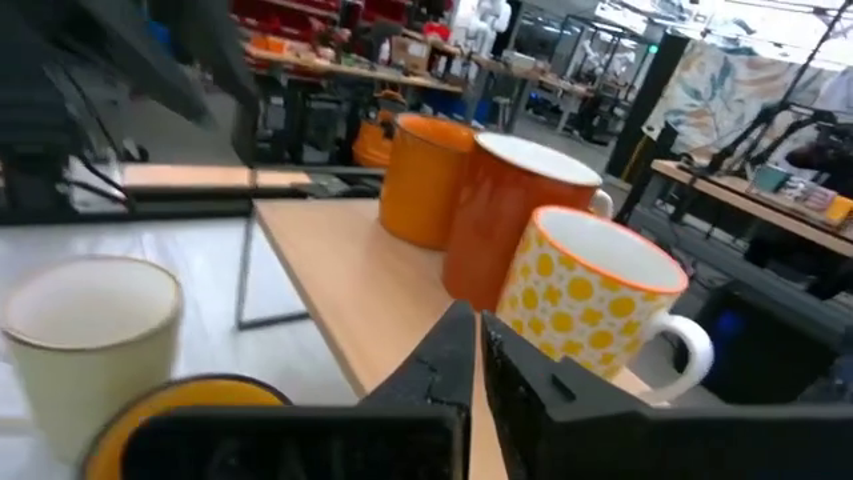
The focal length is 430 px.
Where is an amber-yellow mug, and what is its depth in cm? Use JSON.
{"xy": [596, 284], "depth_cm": 20.4}
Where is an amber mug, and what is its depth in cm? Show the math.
Position in the image: (407, 208)
Edges: (410, 242), (437, 117)
Span in the image = √((437 − 410)² + (242 − 117)²) = 128 px
Real span ≈ 12.2 cm
Depth = focal length × real span ÷ span in the image = 430 × 12.2 ÷ 128 = 41.0 cm
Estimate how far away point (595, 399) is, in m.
0.06
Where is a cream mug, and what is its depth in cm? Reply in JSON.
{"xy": [93, 311], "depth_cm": 26.1}
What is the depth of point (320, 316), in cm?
27.5
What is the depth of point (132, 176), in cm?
61.4
